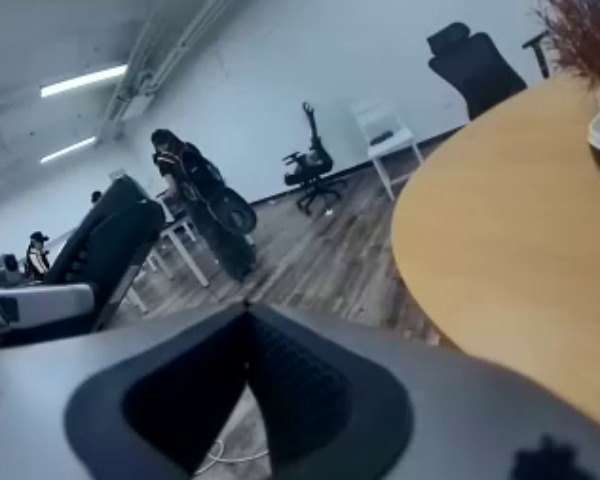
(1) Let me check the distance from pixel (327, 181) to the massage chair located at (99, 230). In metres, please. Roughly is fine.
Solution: approx. 3.57 metres
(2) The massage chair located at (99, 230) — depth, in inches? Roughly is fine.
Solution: approx. 8 inches
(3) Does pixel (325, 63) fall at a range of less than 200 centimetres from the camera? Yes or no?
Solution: no
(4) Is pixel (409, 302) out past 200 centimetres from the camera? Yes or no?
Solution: no
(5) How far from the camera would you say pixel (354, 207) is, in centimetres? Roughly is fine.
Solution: approx. 270 centimetres
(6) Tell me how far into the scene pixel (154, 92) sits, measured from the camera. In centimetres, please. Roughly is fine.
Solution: approx. 420 centimetres
